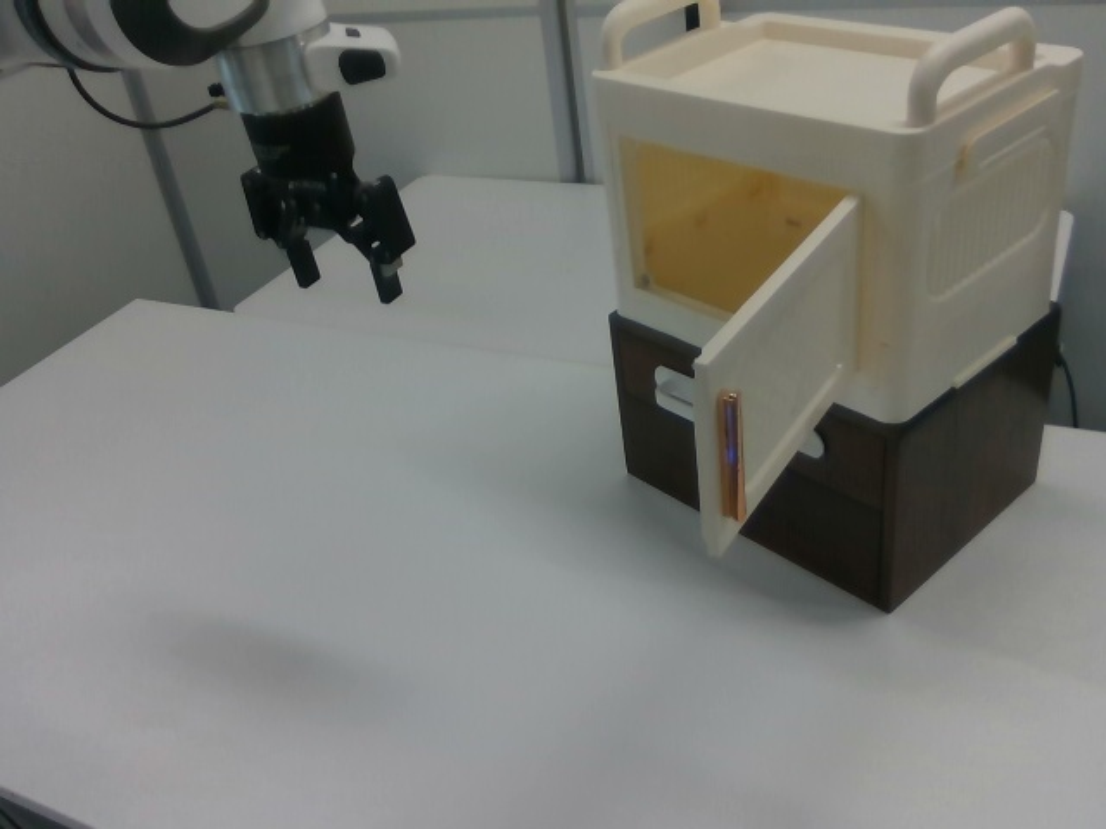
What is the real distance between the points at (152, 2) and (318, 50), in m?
0.134
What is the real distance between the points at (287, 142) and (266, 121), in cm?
2.4
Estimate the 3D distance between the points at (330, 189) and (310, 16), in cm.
12.7
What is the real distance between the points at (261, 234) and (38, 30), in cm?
24.2
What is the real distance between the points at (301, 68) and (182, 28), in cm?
10.9
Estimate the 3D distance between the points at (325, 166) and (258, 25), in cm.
11.2
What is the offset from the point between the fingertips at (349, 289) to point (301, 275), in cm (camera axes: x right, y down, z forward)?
-4.3, -1.3, 0.9
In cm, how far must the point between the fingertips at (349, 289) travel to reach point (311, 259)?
4.8
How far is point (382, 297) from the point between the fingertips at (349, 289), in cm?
4.9
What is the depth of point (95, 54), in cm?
67.2
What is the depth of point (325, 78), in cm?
75.1
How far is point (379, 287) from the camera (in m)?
0.845
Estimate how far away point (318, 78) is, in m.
0.748
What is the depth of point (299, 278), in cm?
89.3
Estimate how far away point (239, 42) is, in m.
0.723
